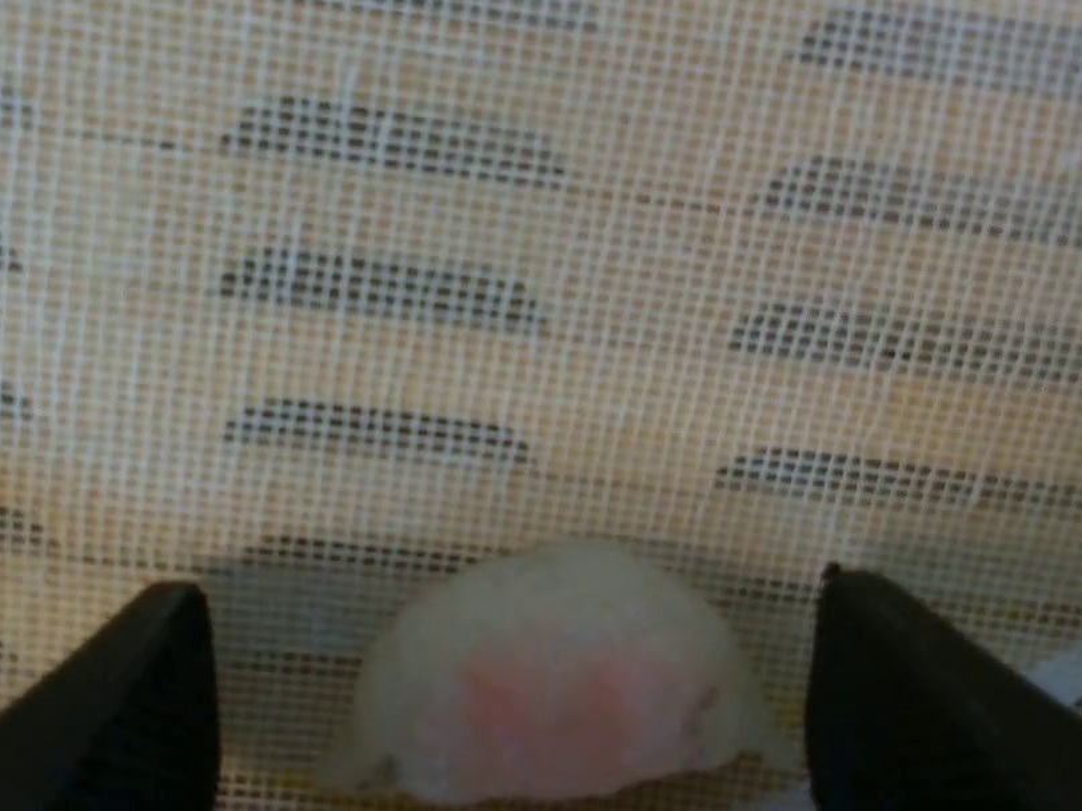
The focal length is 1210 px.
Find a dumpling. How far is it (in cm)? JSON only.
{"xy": [551, 690], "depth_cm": 11.1}
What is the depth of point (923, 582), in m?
0.12
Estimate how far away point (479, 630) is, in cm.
11.5
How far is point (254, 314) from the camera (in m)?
0.12
